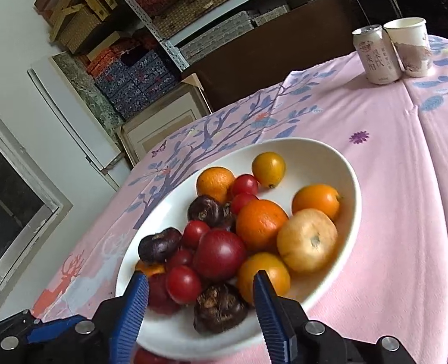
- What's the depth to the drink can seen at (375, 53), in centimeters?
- Maybe 32.5 cm.
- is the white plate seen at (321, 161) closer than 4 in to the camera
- no
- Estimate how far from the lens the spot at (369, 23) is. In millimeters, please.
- That's 802 mm.
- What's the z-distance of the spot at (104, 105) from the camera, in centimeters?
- The depth is 159.8 cm.
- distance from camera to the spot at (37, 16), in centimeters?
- Looks like 128.3 cm.
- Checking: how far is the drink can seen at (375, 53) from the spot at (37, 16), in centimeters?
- I'd say 208.8 cm.
